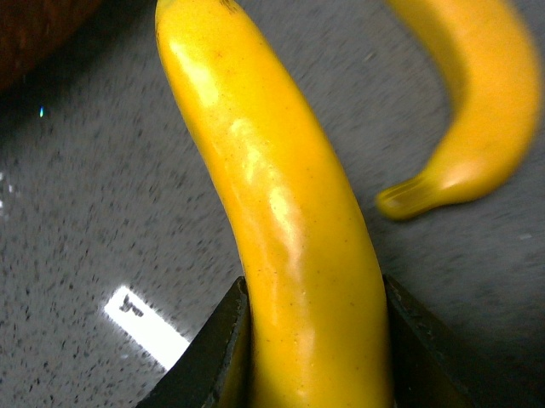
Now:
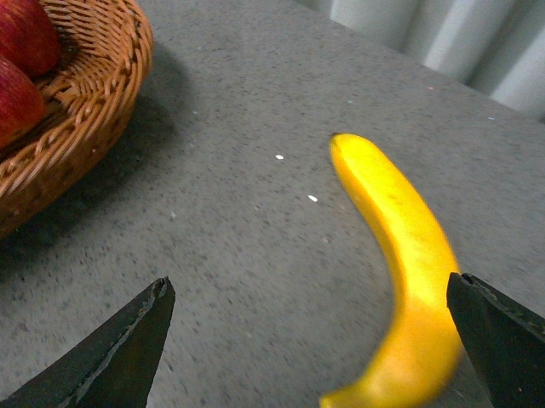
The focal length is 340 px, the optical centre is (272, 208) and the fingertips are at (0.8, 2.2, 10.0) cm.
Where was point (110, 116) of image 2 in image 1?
out of view
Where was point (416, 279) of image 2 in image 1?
[483, 66]
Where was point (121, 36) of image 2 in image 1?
out of view
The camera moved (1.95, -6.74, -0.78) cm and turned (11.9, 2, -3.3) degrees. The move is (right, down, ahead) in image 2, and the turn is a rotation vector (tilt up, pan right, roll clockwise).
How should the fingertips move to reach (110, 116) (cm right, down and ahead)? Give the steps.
Match in image 1: out of view, so can't triangulate
Estimated depth ≈ 20.5 cm
Right of the camera = (x − centre x) × depth ÷ focal length = (110 − 272) × 20.5 ÷ 340 = -9.8 cm
Down from the camera = (y − centre y) × depth ÷ focal length = (116 − 208) × 20.5 ÷ 340 = -5.5 cm
From the fingertips = (right, down, depth) − fingertips = (-9.8, -5.5, 20.5) − (0.8, 2.2, 10.0) = (-10.6, -7.7, 10.5) cm
If I closed now, would that point be between the fingertips? no
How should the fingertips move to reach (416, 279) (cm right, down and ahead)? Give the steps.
Match in image 1: (483, 66)
Lens distortion: small
Corrected for the turn = (483, 66) rotated by (-11.9, -2, 3.3) degrees = (461, 156)
Disparity in y = 156 − 279 = -123 px
Pixels from centre = 156 − 208 = -52 px
Depth = (focal length × move down − pixels from centre × move ahead) ÷ disparity = (340 × (-6.74) − (-52) × (-0.78)) ÷ (-123) = (-2291.6 − 40.56) ÷ (-123) = -2332.16 ÷ (-123) = 19.0 cm
Right of the camera = (x − centre x) × depth ÷ focal length = (416 − 272) × 19.0 ÷ 340 = 8.0 cm
Down from the camera = (y − centre y) × depth ÷ focal length = (279 − 208) × 19.0 ÷ 340 = 4.0 cm
From the fingertips = (right, down, depth) − fingertips = (8.0, 4.0, 19.0) − (0.8, 2.2, 10.0) = (7.2, 1.8, 9.0) cm
If I closed now, would that point be between the fingertips? no
